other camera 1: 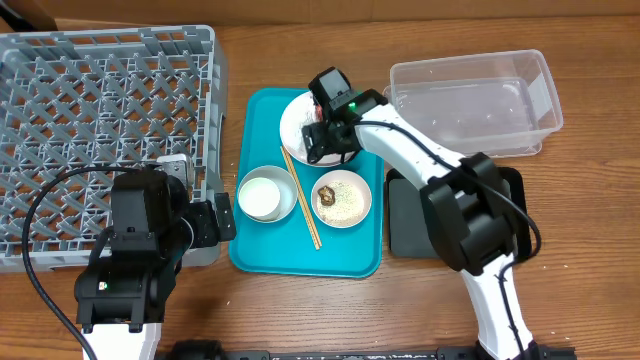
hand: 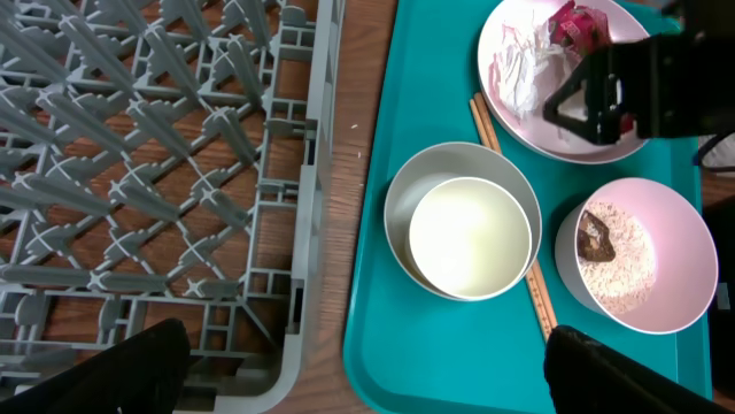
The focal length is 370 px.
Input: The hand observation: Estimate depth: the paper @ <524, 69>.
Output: 35.5 cm
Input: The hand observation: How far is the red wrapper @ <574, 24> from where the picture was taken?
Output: 34.3 cm
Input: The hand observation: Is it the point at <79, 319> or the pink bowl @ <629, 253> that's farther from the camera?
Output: the pink bowl @ <629, 253>
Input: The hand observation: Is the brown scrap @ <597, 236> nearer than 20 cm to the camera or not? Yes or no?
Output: no
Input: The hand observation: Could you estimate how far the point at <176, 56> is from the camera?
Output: 25.6 cm
